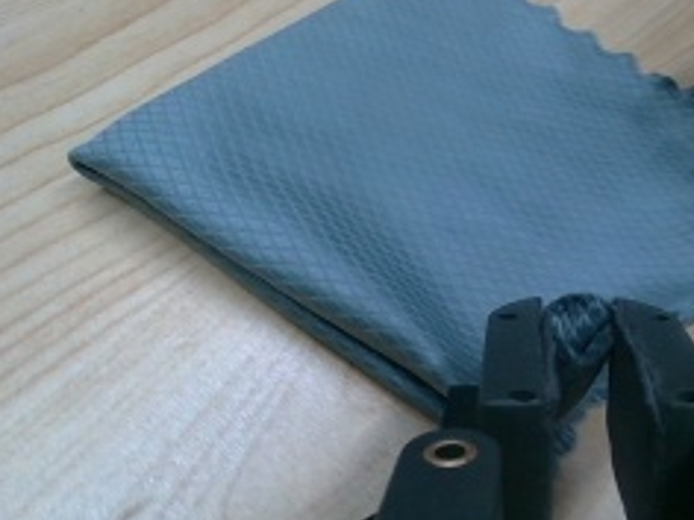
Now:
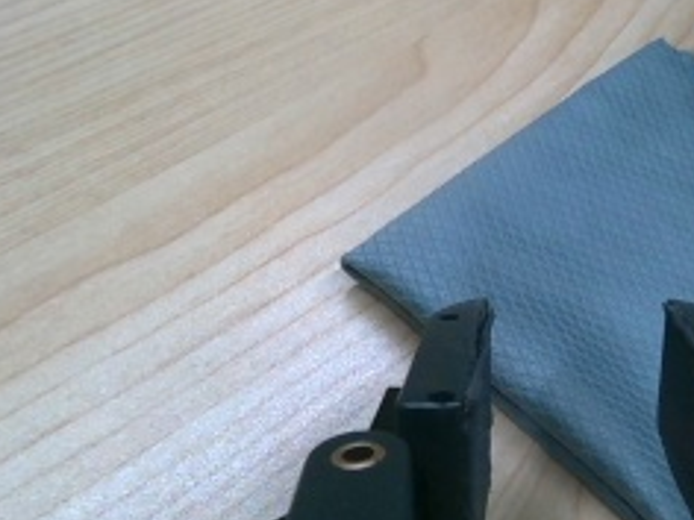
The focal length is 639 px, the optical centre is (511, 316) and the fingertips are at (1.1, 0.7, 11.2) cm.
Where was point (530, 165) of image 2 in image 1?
[292, 56]
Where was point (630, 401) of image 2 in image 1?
[400, 274]
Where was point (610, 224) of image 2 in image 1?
[384, 113]
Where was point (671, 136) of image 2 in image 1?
[455, 30]
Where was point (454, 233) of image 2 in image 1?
[196, 118]
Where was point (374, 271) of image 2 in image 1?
[101, 161]
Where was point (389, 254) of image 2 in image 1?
[117, 139]
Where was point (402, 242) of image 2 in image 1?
[133, 127]
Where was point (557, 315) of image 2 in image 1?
[318, 199]
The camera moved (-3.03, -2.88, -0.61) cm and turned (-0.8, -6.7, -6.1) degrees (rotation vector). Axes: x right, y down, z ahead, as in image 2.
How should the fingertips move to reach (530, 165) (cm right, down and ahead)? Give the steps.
Same point in image 1: (292, 56)
Lens distortion: small
With the camera's turn undone = (292, 56) rotated by (0.8, 6.7, 6.1) degrees = (400, 36)
Shift in x = 400 − 530 = -130 px
Pixels from centre = 400 − 511 = -111 px
Depth = (focal length × move right − pixels from centre × move ahead) ÷ shift = (639 × (-3.03) − (-111) × (-0.61)) ÷ (-130) = (-1936.17 − 67.71) ÷ (-130) = -2003.88 ÷ (-130) = 15.4 cm
Right of the camera = (x − centre x) × depth ÷ focal length = (530 − 511) × 15.4 ÷ 639 = 0.5 cm
Down from the camera = (y − centre y) × depth ÷ focal length = (165 − 316) × 15.4 ÷ 639 = -3.6 cm
Offset = (right, down, depth) − fingertips = (0.5, -3.6, 15.4) − (1.1, 0.7, 11.2) = (-0.6, -4.3, 4.2) cm
If I closed now, would that point be between the fingertips? no
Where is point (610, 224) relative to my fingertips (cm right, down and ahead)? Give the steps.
Same point in image 1: (384, 113)
Lens distortion: small
With the camera's turn undone = (384, 113) rotated by (0.8, 6.7, 6.1) degrees = (482, 98)
Shift in x = 482 − 610 = -128 px
Pixels from centre = 482 − 511 = -29 px
Depth = (focal length × move right − pixels from centre × move ahead) ÷ shift = (639 × (-3.03) − (-29) × (-0.61)) ÷ (-128) = (-1936.17 − 17.69) ÷ (-128) = -1953.86 ÷ (-128) = 15.3 cm
Right of the camera = (x − centre x) × depth ÷ focal length = (610 − 511) × 15.3 ÷ 639 = 2.4 cm
Down from the camera = (y − centre y) × depth ÷ focal length = (224 − 316) × 15.3 ÷ 639 = -2.2 cm
Offset = (right, down, depth) − fingertips = (2.4, -2.2, 15.3) − (1.1, 0.7, 11.2) = (1.3, -2.9, 4.1) cm
If I closed now, would that point be between the fingertips? no
